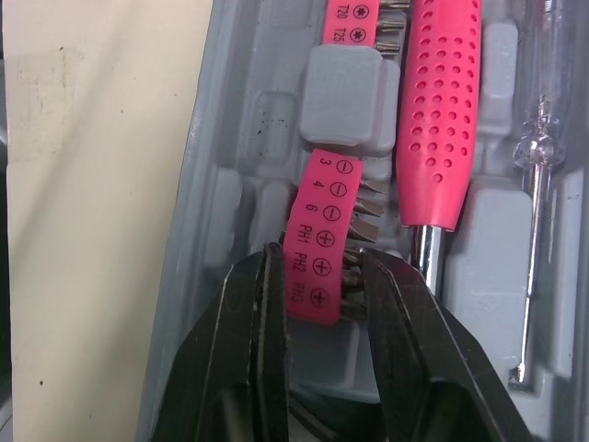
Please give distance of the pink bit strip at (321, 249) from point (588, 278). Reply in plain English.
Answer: Somewhere around 0.068 m.
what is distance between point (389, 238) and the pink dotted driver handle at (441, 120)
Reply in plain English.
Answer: It's about 0.035 m.
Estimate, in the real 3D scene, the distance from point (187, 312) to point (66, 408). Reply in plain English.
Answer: approx 0.058 m
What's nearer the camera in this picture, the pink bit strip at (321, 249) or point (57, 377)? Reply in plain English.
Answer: The pink bit strip at (321, 249) is closer.
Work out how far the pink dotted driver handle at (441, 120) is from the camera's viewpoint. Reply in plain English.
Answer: Approximately 0.097 m.
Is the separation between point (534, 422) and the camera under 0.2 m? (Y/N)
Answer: Y
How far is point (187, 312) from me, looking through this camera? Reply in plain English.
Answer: Close to 0.099 m.
